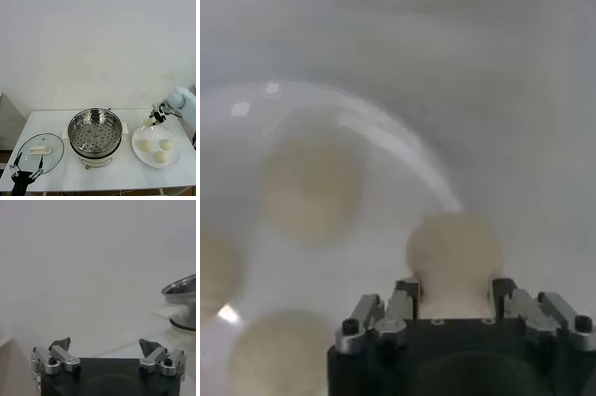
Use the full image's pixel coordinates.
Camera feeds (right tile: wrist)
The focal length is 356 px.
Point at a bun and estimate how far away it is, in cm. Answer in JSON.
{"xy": [454, 254], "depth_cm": 23.1}
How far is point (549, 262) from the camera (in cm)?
38.1
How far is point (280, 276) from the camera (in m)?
0.301
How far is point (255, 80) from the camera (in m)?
0.297
